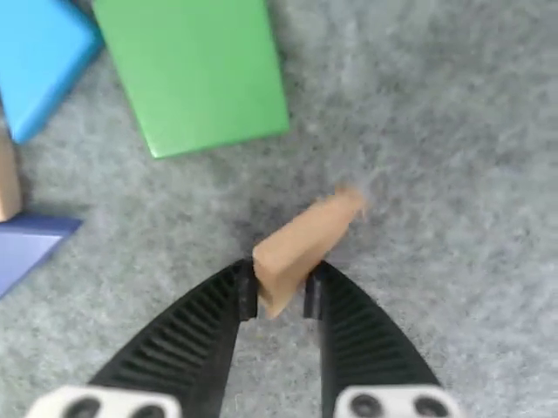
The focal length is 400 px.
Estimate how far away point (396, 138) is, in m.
0.10
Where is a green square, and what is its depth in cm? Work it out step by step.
Position in the image: (196, 60)
Edges: (122, 80), (275, 49)
Span in the image = √((275 − 122)² + (80 − 49)²) = 156 px
Actual span ≈ 3.7 cm
Depth = focal length × actual span ÷ span in the image = 400 × 3.7 ÷ 156 = 9.5 cm
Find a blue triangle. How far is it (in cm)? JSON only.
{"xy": [30, 237], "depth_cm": 10.9}
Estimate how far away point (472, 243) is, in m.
0.12
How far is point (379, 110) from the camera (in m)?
0.10
